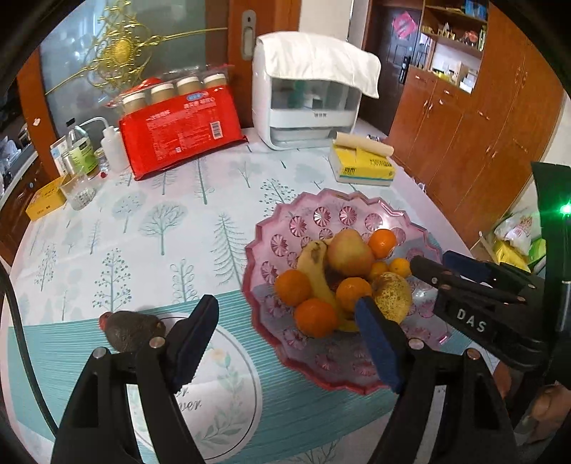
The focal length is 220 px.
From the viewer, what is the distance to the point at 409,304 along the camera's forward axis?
22.6cm

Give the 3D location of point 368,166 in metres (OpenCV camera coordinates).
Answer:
(0.178, -0.159, 0.421)

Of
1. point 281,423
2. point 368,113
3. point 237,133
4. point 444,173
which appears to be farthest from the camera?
point 368,113

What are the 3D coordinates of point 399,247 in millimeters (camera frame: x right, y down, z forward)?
(178, 9, 308)

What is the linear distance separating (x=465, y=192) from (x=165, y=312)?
1.94 metres

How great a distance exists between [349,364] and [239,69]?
687 mm

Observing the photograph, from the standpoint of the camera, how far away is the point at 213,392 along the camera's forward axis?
0.20m

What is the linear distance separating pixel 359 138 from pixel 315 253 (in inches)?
11.62

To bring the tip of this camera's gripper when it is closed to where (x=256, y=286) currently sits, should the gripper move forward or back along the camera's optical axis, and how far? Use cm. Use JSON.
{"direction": "forward", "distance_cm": 9.4}

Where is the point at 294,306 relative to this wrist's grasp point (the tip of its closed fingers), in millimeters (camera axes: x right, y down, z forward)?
(11, 37, 107)

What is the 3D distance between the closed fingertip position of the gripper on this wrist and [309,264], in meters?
0.14

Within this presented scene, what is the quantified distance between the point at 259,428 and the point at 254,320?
0.14 m

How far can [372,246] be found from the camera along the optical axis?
290 millimetres

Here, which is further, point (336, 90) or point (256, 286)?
point (336, 90)

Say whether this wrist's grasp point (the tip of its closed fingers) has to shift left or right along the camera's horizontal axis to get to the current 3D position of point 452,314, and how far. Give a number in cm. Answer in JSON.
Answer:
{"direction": "right", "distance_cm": 9.6}

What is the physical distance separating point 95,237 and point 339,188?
0.52 m

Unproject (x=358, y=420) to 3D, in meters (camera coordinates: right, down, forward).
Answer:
(0.089, 0.215, 0.187)

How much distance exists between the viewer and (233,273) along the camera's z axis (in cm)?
30.5

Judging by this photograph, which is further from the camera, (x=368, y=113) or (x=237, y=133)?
(x=368, y=113)

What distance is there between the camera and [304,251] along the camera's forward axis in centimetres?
28.6

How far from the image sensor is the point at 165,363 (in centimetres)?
6.5

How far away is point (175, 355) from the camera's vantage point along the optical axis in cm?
6.8

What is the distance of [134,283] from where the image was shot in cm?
27.6

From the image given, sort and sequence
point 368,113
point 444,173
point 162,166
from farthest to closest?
point 368,113 > point 444,173 > point 162,166

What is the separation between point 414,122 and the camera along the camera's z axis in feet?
5.06

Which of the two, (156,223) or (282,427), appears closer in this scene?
(282,427)

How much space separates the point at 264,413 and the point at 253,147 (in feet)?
1.81
